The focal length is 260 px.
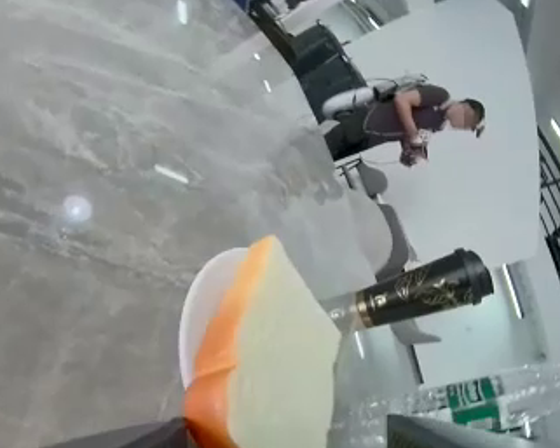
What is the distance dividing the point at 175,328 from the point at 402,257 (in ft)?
4.118

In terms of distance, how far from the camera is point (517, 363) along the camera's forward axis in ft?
10.108

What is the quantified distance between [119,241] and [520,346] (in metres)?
5.474

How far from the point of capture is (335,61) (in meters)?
3.112

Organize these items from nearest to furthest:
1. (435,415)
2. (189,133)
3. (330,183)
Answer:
(189,133)
(435,415)
(330,183)

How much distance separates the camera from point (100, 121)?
0.137 meters

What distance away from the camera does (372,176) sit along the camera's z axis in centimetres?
311.7

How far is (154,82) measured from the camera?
0.195 m

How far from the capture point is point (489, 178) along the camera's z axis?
8.087 ft

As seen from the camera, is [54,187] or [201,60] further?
[201,60]

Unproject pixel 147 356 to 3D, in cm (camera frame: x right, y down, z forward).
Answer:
(-6.0, 5.6, 9.9)

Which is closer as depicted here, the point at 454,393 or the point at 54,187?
the point at 54,187

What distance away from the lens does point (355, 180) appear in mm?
3188

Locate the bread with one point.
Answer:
[273,377]

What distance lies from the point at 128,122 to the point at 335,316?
10.87 inches

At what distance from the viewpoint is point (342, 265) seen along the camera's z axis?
16.06 inches

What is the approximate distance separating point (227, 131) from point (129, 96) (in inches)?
4.31

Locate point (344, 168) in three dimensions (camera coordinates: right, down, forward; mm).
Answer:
(774, -695, 3212)
